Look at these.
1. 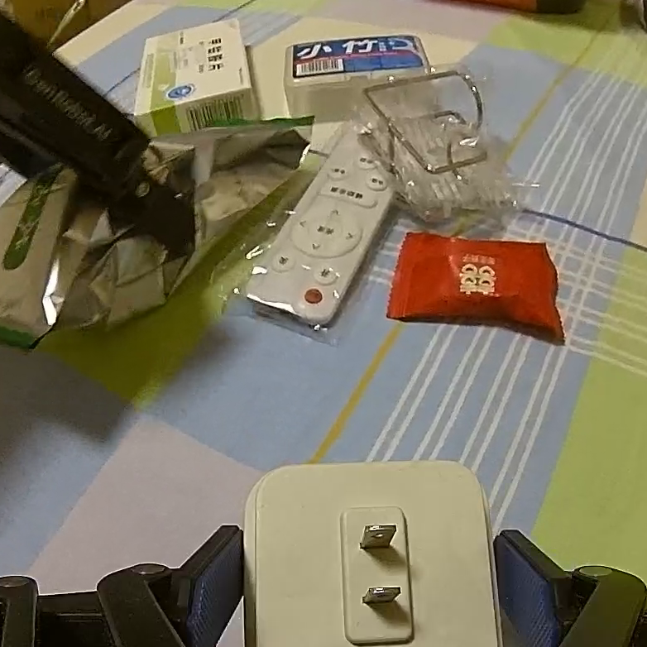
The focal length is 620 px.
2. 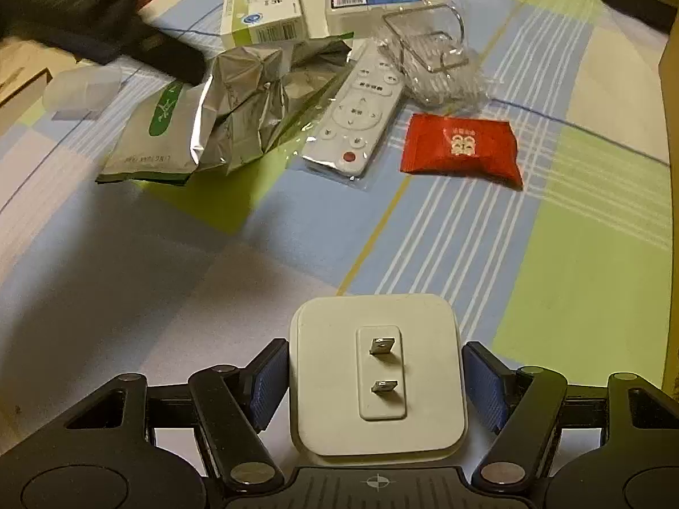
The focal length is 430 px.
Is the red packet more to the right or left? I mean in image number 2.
right
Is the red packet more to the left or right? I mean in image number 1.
right
